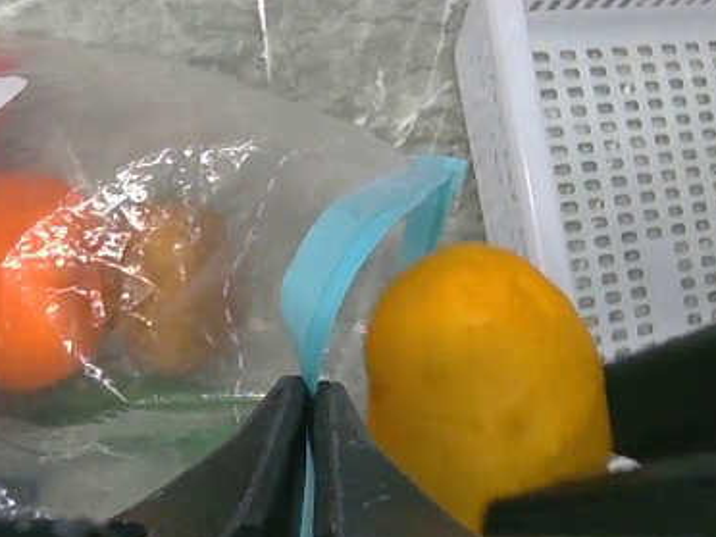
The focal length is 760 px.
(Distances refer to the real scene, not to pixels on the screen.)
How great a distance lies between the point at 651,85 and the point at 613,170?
56 mm

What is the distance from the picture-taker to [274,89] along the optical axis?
33.9 cm

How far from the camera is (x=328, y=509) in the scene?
8.4cm

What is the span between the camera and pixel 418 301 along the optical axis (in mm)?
180

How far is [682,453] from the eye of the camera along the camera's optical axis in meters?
0.207

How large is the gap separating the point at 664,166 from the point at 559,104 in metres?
0.067

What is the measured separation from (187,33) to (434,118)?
11.9 cm

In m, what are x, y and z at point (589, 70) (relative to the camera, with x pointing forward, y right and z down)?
(0.386, 0.117, -0.100)

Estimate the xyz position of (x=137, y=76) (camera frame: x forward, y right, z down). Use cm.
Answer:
(31.7, -9.2, -8.0)

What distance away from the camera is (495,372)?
169mm

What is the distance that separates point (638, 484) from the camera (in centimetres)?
14.2

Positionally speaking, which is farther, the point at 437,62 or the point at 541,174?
the point at 437,62

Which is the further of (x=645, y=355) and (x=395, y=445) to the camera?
(x=645, y=355)

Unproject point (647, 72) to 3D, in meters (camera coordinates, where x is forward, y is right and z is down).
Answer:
(0.398, 0.150, -0.102)

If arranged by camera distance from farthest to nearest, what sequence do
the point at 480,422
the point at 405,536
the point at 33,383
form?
the point at 33,383
the point at 480,422
the point at 405,536

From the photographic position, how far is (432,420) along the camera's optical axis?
0.172 metres

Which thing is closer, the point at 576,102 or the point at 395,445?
the point at 395,445

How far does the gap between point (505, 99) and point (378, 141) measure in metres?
0.104

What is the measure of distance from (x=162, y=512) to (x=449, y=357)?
10.2 cm

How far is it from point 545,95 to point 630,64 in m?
0.053

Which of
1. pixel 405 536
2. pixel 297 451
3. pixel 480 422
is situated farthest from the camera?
pixel 480 422

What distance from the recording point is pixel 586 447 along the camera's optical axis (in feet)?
0.569

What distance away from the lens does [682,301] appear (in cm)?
38.9
